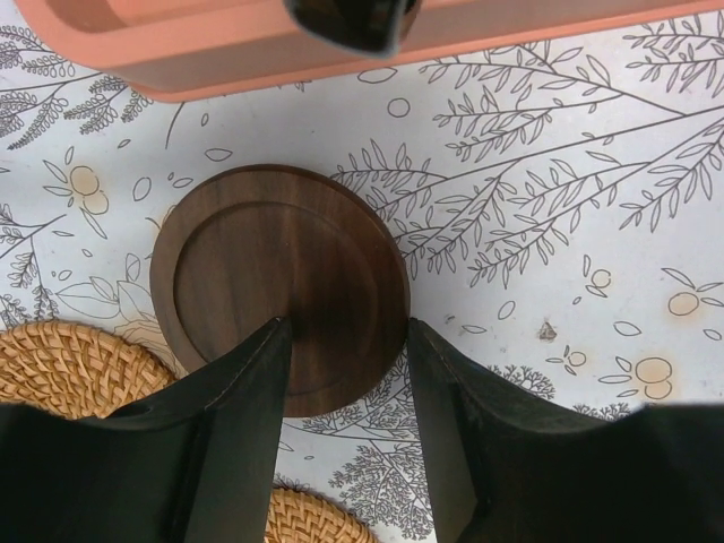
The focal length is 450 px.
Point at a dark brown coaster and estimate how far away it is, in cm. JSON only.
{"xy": [267, 242], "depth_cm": 14.3}
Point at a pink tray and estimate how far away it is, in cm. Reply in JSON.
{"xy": [179, 50], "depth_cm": 9.9}
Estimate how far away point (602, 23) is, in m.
0.117
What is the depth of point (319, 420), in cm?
16.8
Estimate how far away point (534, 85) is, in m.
0.125
